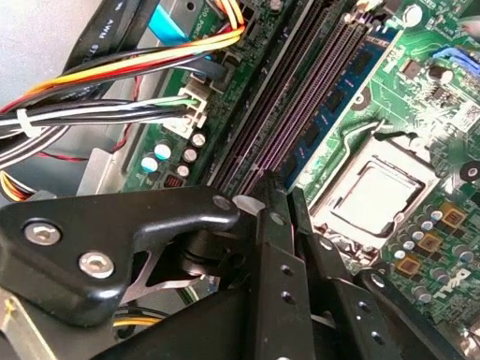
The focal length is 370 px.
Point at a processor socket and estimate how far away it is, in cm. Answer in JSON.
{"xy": [385, 181], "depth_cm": 18.8}
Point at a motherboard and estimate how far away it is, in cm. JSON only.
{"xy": [408, 128], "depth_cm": 17.9}
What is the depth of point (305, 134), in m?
0.172
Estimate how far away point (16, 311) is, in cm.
7.0
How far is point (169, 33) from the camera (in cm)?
12.3
